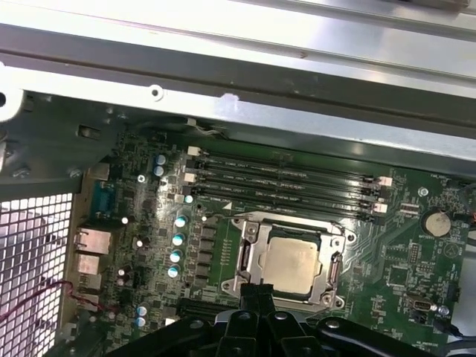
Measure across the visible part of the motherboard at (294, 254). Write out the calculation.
Actual size ≈ 30.0 cm
Edge pixels: (83, 235), (459, 269)
Size in the image = √((459 - 83)² + (269 - 235)²) = 378 px
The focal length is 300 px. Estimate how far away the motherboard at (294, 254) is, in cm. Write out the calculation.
Depth = focal length × actual size / size in the image = 300 × 30.0 / 378 = 23.8 cm
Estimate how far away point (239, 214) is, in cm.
24.0
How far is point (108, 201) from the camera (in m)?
0.24
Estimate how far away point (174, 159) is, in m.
0.24
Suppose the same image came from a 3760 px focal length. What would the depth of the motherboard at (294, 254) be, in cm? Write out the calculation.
Depth = focal length × actual size / size in the image = 3760 × 30.0 / 378 = 298.4 cm
